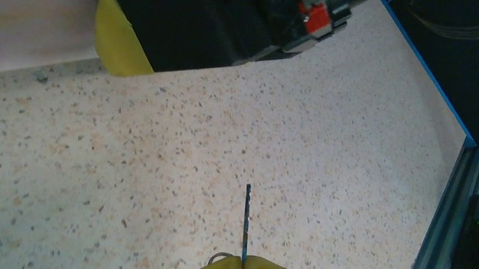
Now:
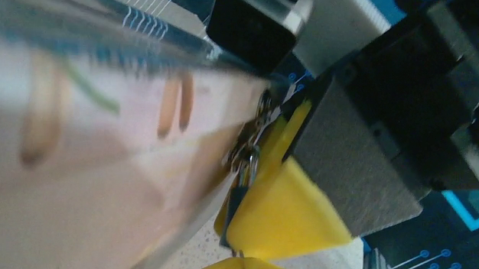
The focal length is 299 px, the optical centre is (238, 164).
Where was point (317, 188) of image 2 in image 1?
out of view
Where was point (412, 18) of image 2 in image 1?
moved
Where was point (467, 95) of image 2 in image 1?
out of view
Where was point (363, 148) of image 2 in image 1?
out of view
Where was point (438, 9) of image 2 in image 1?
out of view
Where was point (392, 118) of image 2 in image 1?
out of view
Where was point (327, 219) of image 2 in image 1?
out of view
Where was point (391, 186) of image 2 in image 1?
out of view
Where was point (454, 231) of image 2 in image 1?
out of view
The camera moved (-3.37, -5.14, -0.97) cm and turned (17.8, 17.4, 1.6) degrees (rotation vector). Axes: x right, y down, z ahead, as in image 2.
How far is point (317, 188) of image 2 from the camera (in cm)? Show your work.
Same point in image 1: out of view, so can't triangulate
Depth by eye ≈ 9.8 cm
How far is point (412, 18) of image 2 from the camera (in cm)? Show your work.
Same point in image 1: it moved, so can't triangulate
Depth by eye ≈ 10.2 cm
